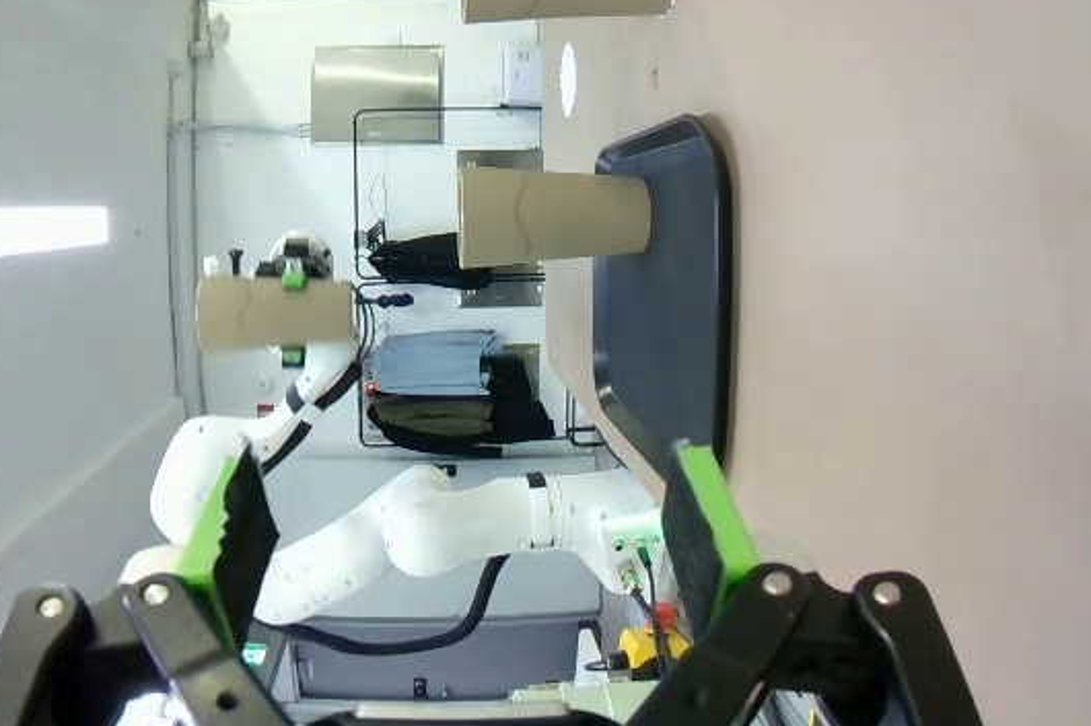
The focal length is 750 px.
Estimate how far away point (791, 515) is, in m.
0.348
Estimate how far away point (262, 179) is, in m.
4.252
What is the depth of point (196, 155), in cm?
422.7
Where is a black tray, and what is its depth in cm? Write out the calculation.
Pixel: (659, 299)
Edge pixels: (662, 126), (662, 474)
Span in pixels = 474 - 126 = 348 px
Actual span: about 26.2 cm
Distance = focal length * actual span / span in pixels = 750 * 26.2 / 348 = 56.5 cm
